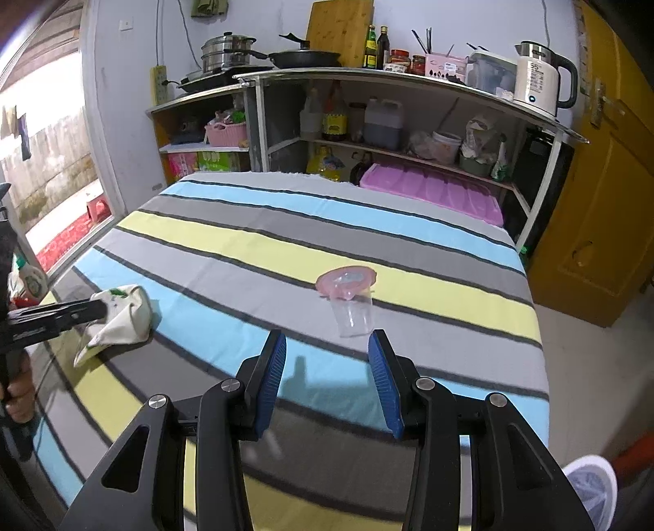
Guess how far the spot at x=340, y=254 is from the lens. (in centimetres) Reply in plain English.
That's 24.8 cm.
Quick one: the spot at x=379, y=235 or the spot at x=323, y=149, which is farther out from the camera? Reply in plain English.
Looks like the spot at x=323, y=149.
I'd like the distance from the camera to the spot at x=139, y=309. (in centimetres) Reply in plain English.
Its depth is about 16.5 cm.
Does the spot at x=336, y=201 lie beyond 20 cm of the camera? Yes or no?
yes
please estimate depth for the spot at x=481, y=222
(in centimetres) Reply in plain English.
About 30.2 cm from the camera.
